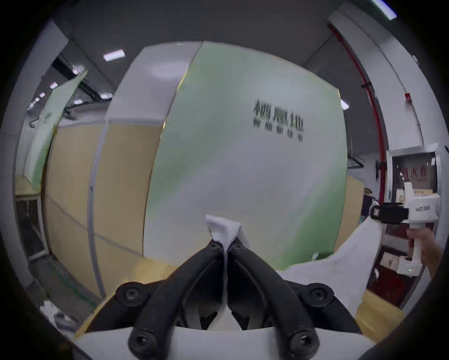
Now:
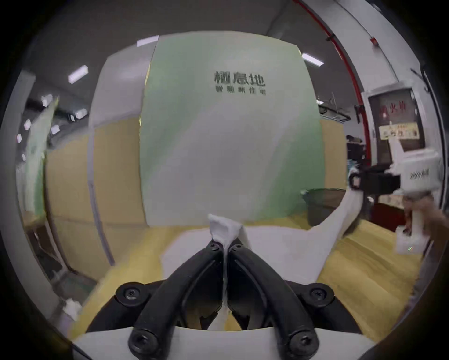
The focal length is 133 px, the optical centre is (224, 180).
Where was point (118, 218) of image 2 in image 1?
[114, 233]
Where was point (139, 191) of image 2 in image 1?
[142, 215]
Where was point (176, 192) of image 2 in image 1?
[183, 228]
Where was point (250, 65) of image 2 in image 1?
[291, 103]
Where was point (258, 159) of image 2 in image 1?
[279, 212]
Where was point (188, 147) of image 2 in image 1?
[207, 184]
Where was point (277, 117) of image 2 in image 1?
[308, 169]
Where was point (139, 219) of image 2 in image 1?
[136, 242]
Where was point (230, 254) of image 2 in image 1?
on the gripper
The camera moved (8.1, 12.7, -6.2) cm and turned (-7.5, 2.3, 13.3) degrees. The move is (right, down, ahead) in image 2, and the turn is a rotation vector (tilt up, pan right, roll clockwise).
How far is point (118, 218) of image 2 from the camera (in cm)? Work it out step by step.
Match in image 1: (114, 233)
Lens distortion: too large to triangulate
Estimated depth ≈ 62.0 cm
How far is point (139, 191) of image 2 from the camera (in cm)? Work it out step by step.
Match in image 1: (142, 215)
Lens distortion: too large to triangulate
Estimated depth ≈ 62.2 cm
